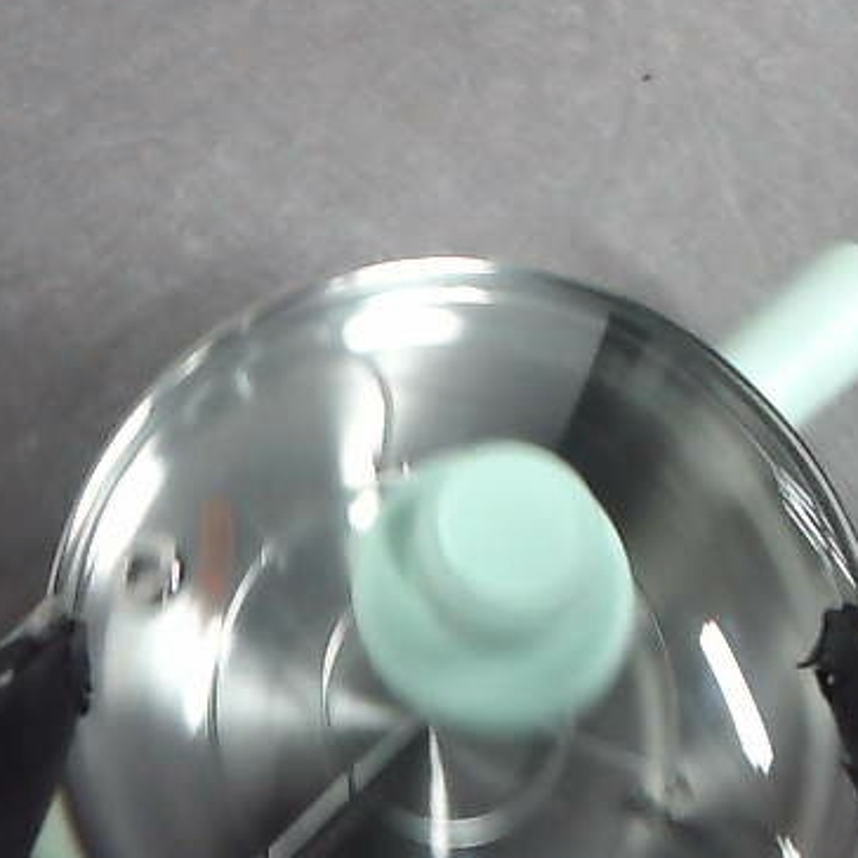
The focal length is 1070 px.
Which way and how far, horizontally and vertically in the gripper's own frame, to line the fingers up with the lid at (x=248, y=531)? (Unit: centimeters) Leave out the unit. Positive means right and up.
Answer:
-4.4, -3.6
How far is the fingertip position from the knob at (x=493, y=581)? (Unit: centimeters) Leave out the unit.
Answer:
4.1
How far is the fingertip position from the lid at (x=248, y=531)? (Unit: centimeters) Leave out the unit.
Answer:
11.0
